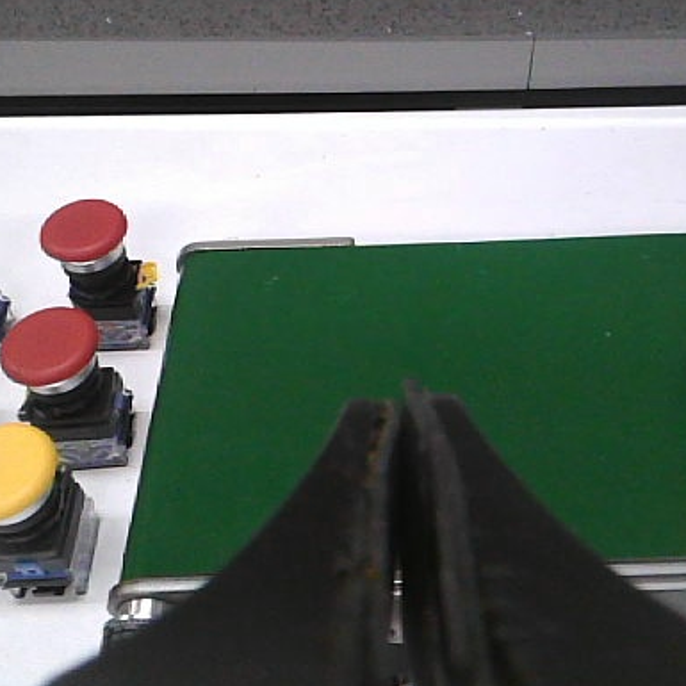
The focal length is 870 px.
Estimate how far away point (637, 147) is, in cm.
54.0
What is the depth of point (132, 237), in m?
0.493
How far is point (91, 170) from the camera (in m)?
0.533
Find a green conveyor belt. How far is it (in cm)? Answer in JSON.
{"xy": [574, 346], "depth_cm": 35.0}
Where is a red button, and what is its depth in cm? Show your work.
Pixel: (82, 230)
Endpoints: (41, 230), (125, 230)
Size in the image = 125 - 41 = 84 px
Actual size ≈ 3.7 cm
Depth = focal length * actual size / size in the image = 870 * 3.7 / 84 = 38.3 cm
